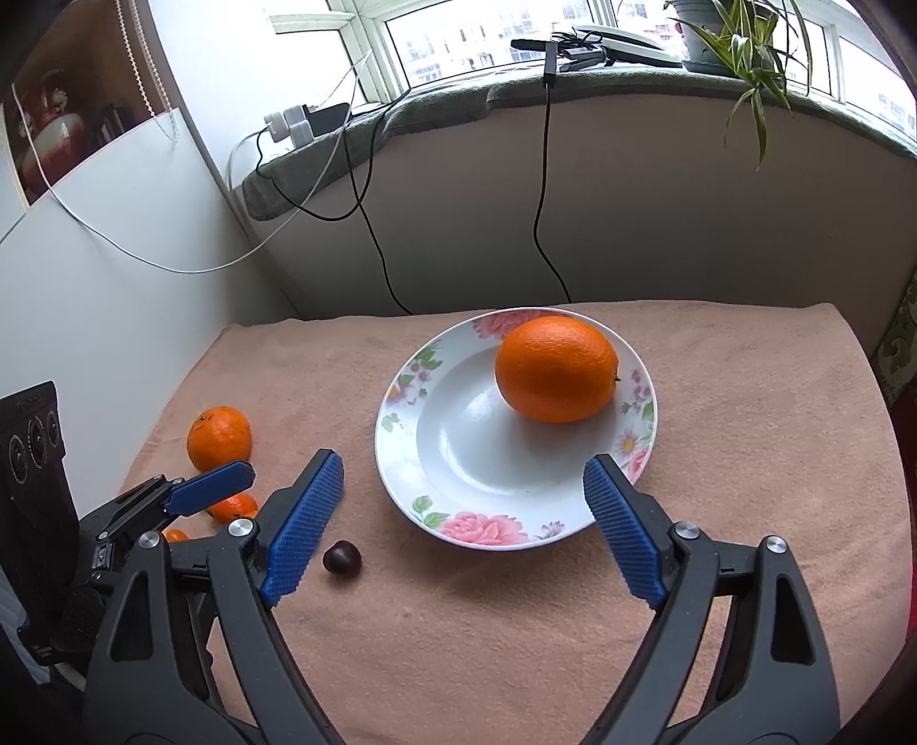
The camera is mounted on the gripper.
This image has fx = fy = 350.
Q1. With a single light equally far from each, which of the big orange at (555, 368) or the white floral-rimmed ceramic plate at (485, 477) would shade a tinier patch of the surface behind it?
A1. the big orange

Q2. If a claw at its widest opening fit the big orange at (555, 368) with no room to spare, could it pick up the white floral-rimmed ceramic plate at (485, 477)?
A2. no

